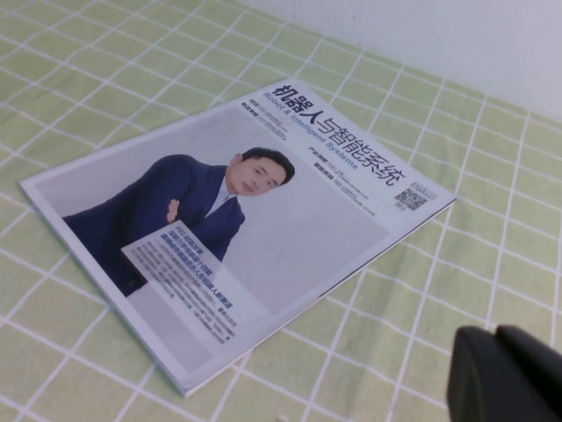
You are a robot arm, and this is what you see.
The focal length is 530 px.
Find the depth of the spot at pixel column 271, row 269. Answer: 394 millimetres
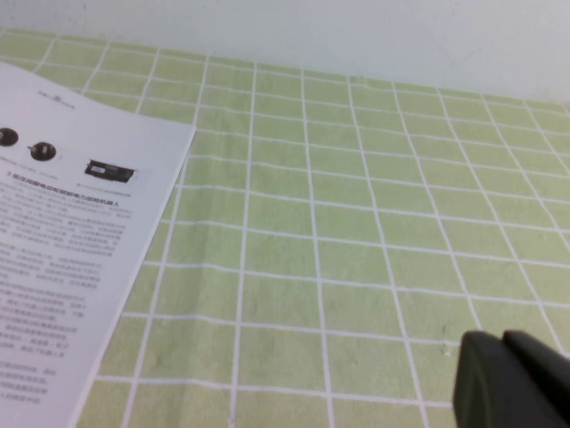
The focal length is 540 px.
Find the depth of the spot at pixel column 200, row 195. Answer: 380 millimetres
